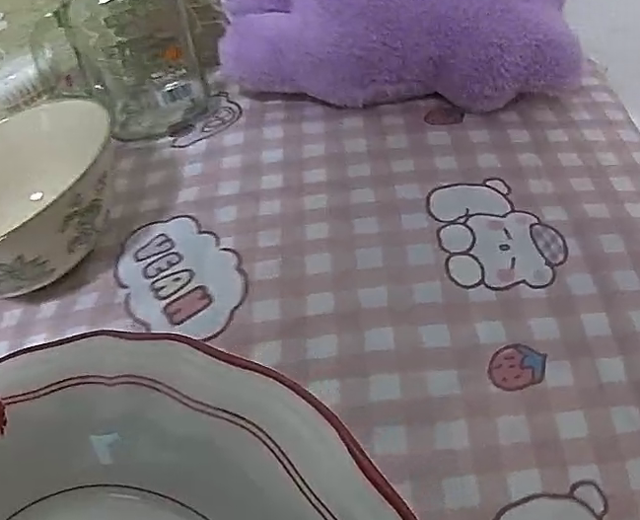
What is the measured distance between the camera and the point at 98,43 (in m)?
0.35

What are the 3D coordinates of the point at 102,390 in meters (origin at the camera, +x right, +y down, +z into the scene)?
(-0.053, 0.029, 0.139)

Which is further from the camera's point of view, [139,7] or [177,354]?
[139,7]

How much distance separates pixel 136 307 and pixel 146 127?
6.15 inches

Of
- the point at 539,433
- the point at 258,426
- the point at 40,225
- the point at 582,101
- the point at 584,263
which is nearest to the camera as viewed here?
the point at 258,426

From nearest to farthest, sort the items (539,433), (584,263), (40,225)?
(539,433)
(40,225)
(584,263)

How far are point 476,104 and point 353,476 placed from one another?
30.3 cm

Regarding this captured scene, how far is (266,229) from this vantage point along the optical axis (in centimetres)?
31.6

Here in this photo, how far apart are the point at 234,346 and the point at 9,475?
13.3 centimetres

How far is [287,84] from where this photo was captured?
386 mm

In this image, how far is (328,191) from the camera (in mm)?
332

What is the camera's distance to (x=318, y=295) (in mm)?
279

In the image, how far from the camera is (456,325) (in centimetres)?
25.7

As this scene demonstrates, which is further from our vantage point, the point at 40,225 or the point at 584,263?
the point at 584,263

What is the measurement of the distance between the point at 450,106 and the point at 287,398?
1.007 ft

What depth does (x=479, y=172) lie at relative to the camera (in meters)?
0.33

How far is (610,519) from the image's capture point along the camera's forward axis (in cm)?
18.7

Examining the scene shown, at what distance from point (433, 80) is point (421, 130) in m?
0.04

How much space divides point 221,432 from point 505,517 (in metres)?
0.12

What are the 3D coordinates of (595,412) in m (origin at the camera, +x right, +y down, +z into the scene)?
(0.110, 0.056, 0.219)

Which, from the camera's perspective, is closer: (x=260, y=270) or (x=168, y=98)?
(x=260, y=270)

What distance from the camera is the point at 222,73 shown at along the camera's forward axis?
397mm

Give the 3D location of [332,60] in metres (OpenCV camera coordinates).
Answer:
(0.007, -0.125, 0.363)
